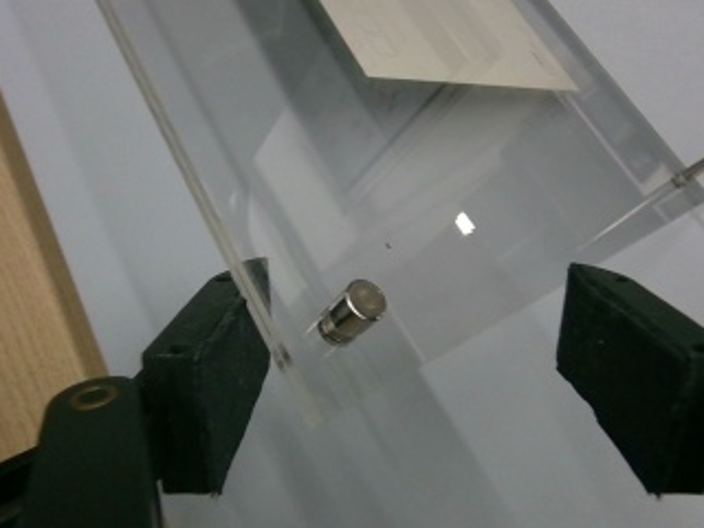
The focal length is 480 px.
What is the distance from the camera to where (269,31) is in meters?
0.188

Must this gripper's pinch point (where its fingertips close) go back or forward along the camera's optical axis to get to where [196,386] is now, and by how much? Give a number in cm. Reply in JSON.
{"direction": "back", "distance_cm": 4.4}

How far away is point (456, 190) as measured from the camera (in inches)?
7.11

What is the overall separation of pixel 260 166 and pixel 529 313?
103mm

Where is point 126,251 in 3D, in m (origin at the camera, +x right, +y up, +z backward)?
(-0.060, 0.003, -0.131)

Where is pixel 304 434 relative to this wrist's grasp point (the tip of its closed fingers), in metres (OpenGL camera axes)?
(-0.026, -0.036, -0.007)

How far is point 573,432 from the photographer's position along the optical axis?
141 millimetres

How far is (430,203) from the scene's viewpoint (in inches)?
6.85

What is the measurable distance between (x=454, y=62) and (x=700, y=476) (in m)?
0.183

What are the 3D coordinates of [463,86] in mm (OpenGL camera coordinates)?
(49, 78, -207)

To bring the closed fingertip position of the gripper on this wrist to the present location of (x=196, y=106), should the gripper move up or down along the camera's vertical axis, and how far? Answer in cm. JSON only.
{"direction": "up", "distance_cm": 6.0}

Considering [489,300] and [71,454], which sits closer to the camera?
[71,454]

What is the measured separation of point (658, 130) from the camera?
0.244 m

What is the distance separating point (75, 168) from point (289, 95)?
7.7 cm

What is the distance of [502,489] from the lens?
126 mm

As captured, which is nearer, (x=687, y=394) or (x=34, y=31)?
(x=687, y=394)

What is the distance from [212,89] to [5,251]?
0.081 metres

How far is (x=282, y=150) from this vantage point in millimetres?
167

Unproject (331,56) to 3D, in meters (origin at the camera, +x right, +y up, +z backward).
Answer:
(-0.008, 0.084, -0.193)

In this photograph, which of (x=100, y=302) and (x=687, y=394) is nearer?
(x=687, y=394)

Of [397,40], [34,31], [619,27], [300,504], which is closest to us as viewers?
[300,504]

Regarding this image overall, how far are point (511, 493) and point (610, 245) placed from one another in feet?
0.371

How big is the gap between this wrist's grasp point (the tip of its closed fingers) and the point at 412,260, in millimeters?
50

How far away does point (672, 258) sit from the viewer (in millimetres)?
196

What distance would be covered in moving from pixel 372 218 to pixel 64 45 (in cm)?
11.1

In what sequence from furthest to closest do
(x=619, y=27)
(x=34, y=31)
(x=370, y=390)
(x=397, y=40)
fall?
(x=619, y=27)
(x=397, y=40)
(x=34, y=31)
(x=370, y=390)

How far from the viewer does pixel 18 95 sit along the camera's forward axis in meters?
0.143
